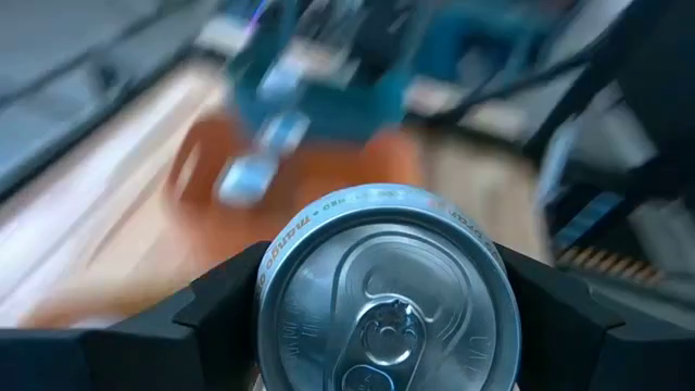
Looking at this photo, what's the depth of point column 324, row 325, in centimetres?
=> 8.0cm
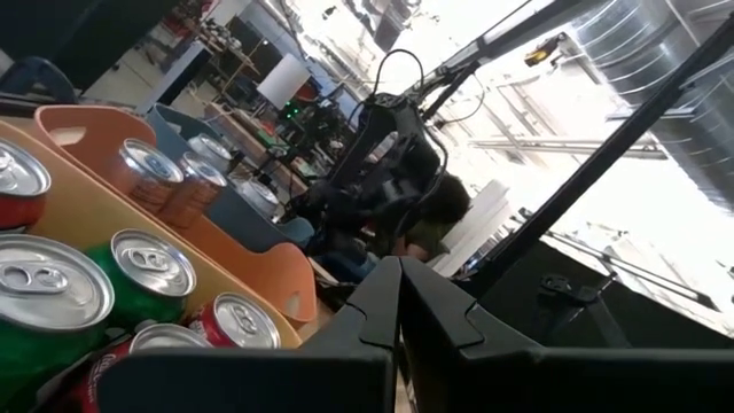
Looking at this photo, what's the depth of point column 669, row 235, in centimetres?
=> 364.2cm
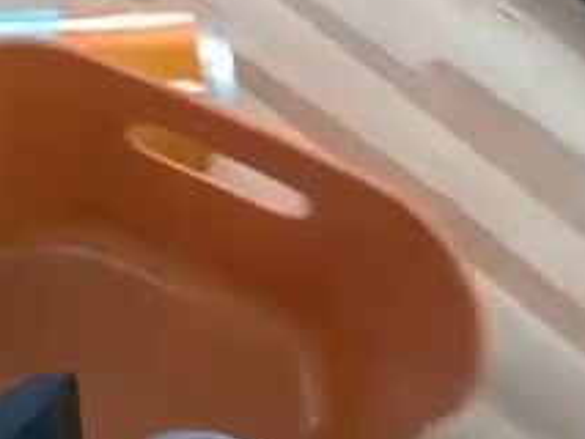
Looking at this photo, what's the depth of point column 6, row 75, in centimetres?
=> 25.1cm
